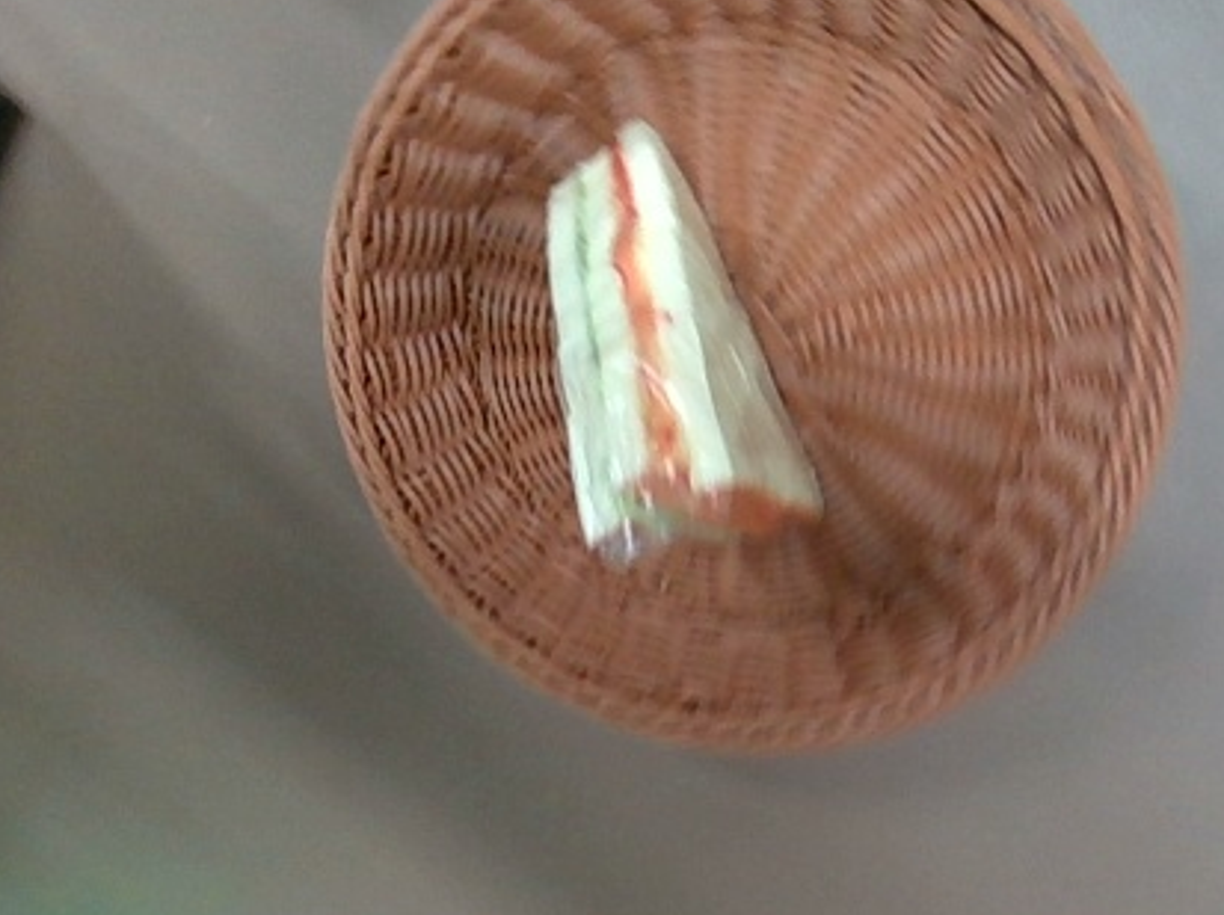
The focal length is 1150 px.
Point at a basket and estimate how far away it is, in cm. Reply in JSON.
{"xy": [967, 247], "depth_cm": 40.1}
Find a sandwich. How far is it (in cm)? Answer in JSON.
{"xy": [662, 362], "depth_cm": 34.6}
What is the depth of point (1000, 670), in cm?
40.4
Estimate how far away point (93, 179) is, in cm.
46.6
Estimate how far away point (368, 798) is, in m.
0.541
